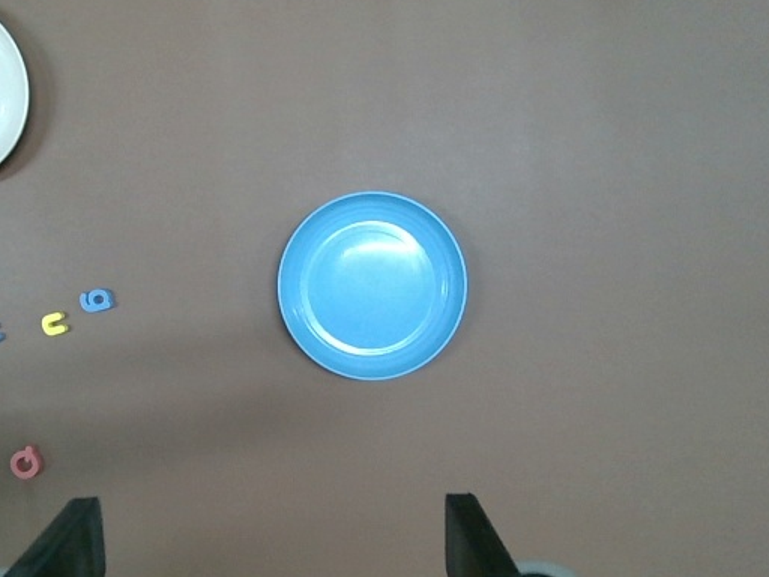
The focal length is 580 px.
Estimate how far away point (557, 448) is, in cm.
63.4
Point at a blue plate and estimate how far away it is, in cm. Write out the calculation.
Position in the image: (373, 275)
Endpoints: (278, 286), (467, 286)
Span in pixels = 467 − 278 = 189 px
Real span ≈ 19.7 cm
Depth = focal length × real span ÷ span in pixels = 580 × 19.7 ÷ 189 = 60.5 cm
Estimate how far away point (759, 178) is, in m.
0.605
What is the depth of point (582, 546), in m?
0.640
